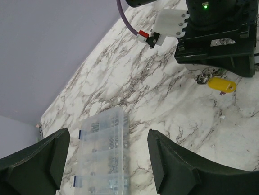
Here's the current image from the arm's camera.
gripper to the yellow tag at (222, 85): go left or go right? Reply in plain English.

To reach the yellow tag at (222, 85), the hand has to go right.

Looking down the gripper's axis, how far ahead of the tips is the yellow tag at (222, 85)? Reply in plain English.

The yellow tag at (222, 85) lies ahead of the gripper tips, along the gripper axis, by 15.8 centimeters.

